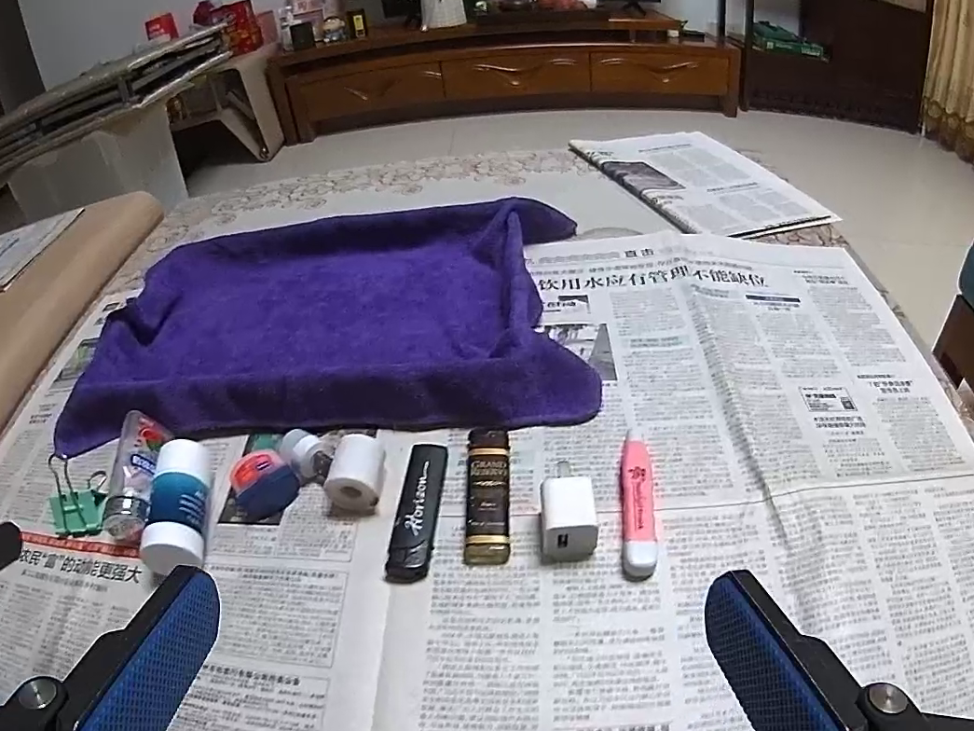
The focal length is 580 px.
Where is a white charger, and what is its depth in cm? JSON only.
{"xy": [567, 532], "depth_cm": 25.7}
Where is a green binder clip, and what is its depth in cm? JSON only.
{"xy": [77, 507], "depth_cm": 30.5}
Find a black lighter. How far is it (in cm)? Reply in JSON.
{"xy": [418, 512], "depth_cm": 28.5}
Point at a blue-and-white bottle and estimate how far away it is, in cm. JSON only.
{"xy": [178, 504], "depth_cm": 27.8}
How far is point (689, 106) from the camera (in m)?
1.912
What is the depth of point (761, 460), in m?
0.288
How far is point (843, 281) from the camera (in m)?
0.401
